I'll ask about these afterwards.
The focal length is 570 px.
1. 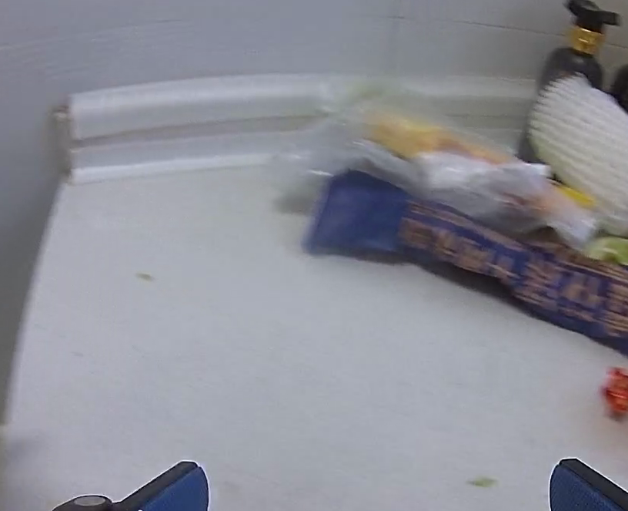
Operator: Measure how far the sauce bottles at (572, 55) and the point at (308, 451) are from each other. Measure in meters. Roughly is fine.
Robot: 0.36
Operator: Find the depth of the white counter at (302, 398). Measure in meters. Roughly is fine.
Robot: 0.27
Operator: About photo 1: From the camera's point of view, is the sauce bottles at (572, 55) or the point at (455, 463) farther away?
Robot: sauce bottles at (572, 55)
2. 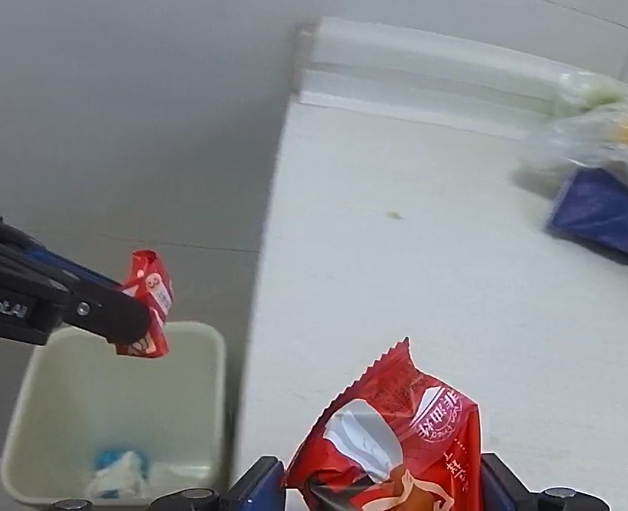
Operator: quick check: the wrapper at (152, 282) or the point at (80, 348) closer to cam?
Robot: wrapper at (152, 282)
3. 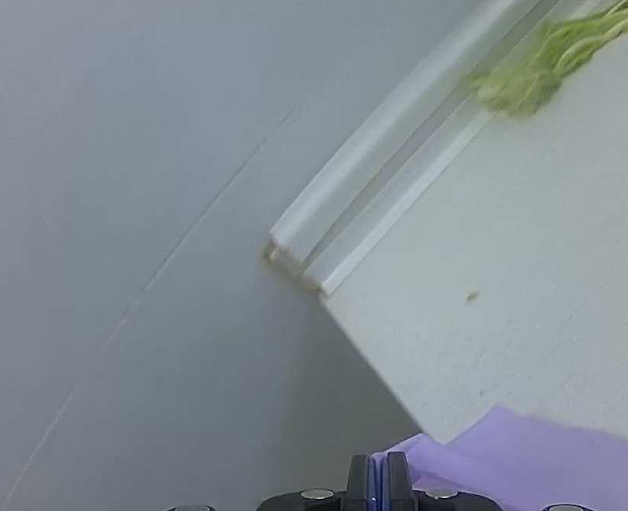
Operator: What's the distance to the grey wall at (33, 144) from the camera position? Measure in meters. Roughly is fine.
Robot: 0.38
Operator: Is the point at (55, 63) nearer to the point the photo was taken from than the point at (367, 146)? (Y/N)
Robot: Y
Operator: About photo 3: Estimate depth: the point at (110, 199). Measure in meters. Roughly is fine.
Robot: 0.41
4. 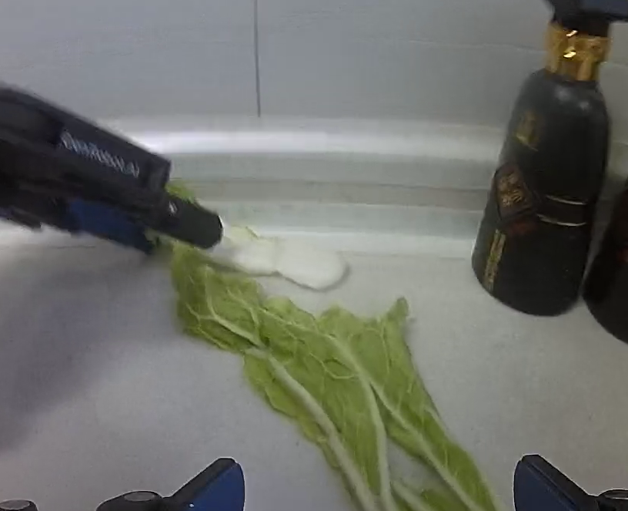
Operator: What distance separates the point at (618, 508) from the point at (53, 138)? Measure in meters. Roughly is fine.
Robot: 0.18
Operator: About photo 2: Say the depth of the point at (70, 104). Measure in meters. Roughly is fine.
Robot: 0.46
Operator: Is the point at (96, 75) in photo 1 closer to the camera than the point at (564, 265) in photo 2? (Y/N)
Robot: N
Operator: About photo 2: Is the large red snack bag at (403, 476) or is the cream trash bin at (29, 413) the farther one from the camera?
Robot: cream trash bin
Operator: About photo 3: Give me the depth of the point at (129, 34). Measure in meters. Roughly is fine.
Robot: 0.38
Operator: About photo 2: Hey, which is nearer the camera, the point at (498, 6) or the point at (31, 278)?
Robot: point at (31, 278)
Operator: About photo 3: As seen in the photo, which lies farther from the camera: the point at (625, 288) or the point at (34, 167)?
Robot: point at (34, 167)
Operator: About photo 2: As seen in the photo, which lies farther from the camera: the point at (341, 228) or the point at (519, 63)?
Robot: point at (519, 63)
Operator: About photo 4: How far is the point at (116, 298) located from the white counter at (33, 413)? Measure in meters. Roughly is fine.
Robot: 0.07
